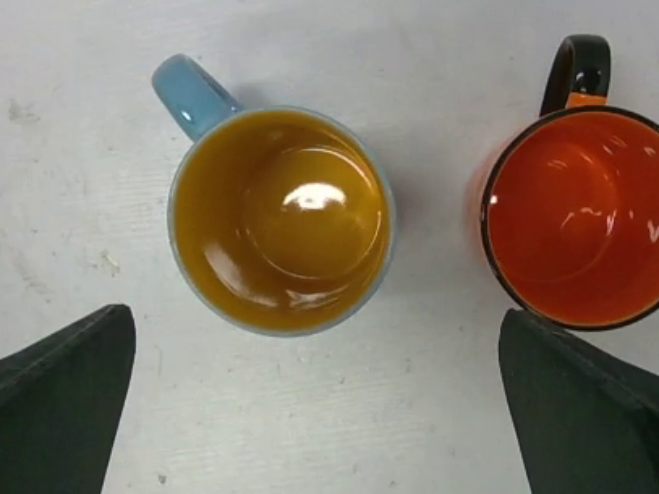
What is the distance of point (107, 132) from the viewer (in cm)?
35.0

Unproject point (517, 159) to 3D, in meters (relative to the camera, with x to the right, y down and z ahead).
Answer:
(0.095, -0.044, 0.320)

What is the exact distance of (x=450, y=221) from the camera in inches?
13.29

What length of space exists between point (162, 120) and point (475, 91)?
0.17 meters

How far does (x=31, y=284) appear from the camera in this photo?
0.36 m

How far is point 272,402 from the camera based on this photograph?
354mm

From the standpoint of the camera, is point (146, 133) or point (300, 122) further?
point (146, 133)

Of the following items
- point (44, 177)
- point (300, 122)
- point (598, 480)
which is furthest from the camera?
point (44, 177)

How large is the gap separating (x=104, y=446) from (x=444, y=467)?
0.26 m

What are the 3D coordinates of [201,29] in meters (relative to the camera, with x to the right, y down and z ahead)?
(-0.069, -0.117, 0.341)

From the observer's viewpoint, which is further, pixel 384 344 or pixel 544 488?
pixel 384 344

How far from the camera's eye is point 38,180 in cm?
35.6

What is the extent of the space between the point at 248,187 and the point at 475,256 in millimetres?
124

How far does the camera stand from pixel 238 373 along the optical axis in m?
0.35

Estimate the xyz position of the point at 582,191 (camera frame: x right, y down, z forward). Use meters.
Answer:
(0.129, -0.028, 0.325)

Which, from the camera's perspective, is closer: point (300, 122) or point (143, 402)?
point (300, 122)

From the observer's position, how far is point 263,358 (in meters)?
0.35

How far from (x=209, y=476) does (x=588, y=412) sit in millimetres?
301

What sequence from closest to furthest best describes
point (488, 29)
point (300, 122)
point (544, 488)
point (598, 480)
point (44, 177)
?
point (598, 480) → point (544, 488) → point (300, 122) → point (488, 29) → point (44, 177)

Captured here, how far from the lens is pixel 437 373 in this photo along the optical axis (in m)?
0.34

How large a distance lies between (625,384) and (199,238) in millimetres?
187

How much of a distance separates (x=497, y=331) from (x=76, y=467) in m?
0.26

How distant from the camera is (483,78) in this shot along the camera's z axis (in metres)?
0.33
